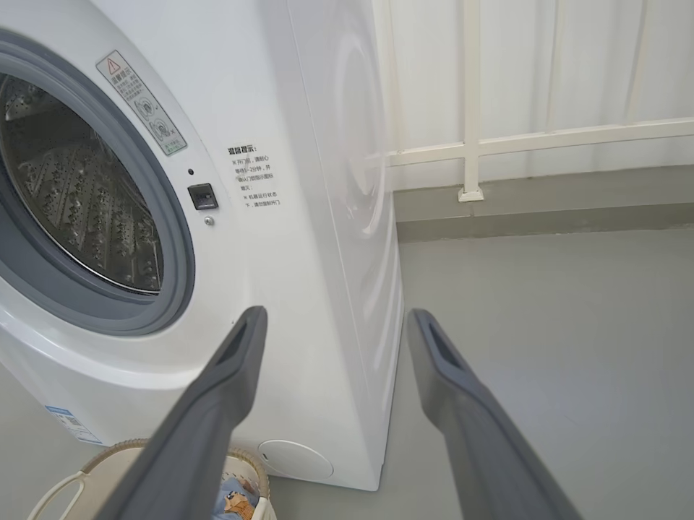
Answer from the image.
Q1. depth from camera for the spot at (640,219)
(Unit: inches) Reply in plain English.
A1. The depth of the spot at (640,219) is 35.7 in.

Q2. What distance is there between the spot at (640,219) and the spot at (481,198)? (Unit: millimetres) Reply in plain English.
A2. The spot at (481,198) lies at a distance from the spot at (640,219) of about 376 mm.

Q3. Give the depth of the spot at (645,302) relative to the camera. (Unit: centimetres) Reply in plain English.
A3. Along the camera's viewing axis, the spot at (645,302) is 71.1 cm out.

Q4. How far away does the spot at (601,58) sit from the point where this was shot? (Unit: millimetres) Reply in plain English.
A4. The spot at (601,58) is at a depth of 842 mm.

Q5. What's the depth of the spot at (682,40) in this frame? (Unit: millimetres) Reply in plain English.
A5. From the viewpoint of this photo, the spot at (682,40) is 792 mm away.

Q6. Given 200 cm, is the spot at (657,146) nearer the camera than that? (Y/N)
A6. Y.

